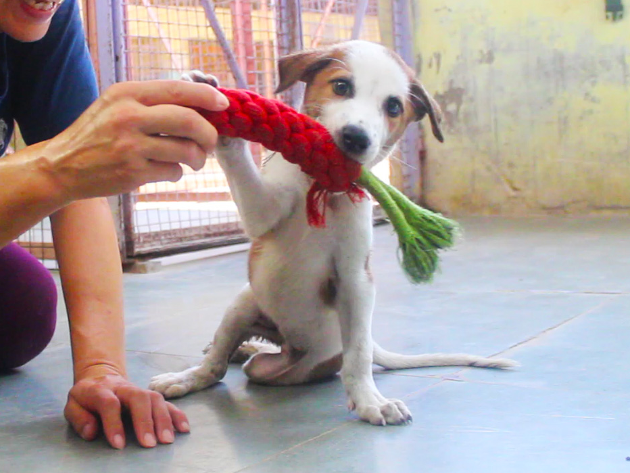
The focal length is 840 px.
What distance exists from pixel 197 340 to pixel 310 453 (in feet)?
3.58

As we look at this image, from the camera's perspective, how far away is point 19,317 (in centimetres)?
214

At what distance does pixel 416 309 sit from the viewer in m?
2.86

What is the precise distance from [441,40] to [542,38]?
759mm

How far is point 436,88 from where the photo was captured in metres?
6.14

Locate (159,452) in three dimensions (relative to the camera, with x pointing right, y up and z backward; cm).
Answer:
(-28, -39, -149)

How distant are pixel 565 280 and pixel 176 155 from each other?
255 cm

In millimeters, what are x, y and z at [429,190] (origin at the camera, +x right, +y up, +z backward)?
(852, 342, -6245)

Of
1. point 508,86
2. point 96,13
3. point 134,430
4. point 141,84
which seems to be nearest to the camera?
point 141,84

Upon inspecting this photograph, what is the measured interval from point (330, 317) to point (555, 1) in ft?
14.1

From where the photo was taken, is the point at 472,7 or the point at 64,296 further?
the point at 472,7

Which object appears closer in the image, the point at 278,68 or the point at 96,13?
the point at 278,68

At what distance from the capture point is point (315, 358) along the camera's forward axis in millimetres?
1997

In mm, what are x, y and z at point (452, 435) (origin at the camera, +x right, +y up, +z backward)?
(255, -368, -1557)

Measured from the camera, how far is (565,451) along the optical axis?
146 cm

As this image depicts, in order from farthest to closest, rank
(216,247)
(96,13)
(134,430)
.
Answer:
(216,247) > (96,13) > (134,430)

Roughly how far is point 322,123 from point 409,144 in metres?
4.41

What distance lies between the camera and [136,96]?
105 centimetres

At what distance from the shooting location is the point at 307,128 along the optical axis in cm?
159

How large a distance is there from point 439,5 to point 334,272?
4.60m

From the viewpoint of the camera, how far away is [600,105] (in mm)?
5452

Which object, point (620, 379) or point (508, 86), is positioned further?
point (508, 86)

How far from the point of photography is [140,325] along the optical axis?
9.06 feet
